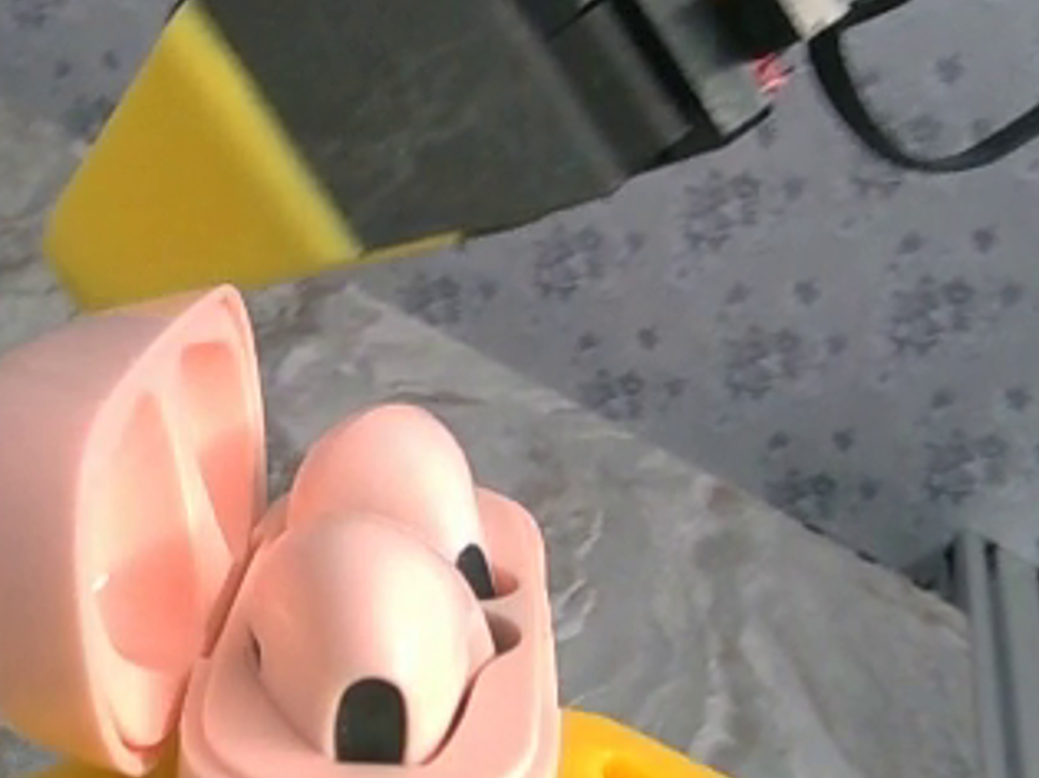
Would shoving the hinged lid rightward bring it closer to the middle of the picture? Yes
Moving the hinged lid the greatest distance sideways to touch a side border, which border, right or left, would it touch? Right
